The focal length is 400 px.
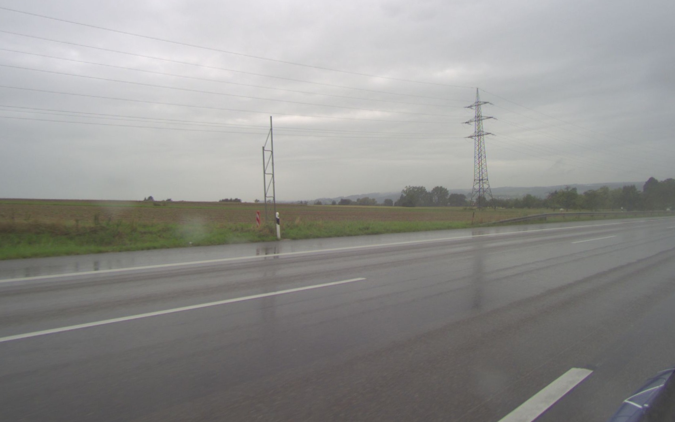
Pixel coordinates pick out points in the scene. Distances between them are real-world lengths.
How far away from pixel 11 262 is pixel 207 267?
4.86 m

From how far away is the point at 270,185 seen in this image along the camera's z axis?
17.6m

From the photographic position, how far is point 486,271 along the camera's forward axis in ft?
29.2

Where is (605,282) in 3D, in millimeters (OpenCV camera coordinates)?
(5070, 1298, 7962)

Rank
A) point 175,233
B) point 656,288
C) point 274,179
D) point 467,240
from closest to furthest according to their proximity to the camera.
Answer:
point 656,288
point 175,233
point 467,240
point 274,179

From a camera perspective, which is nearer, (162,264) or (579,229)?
(162,264)

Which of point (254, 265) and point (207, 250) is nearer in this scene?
point (254, 265)

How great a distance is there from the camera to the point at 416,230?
21930 millimetres

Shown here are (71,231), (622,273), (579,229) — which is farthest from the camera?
(579,229)

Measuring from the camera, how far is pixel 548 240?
16406 mm

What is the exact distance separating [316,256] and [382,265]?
2.18 meters

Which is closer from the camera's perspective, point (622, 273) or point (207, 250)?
point (622, 273)

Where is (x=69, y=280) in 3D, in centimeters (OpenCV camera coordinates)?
(-501, 124, 728)

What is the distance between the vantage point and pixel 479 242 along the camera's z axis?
15.3 m

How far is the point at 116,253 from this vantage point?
37.2 ft

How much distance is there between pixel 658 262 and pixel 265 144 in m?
13.9

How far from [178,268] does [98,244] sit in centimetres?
684

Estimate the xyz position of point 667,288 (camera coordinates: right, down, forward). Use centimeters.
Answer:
(576, 131, 742)

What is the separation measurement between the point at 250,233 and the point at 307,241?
270 centimetres

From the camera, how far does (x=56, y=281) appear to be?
23.5 ft

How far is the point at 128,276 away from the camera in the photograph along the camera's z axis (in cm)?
797

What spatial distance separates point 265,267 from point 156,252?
14.1ft

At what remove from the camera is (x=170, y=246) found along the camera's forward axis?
1297cm
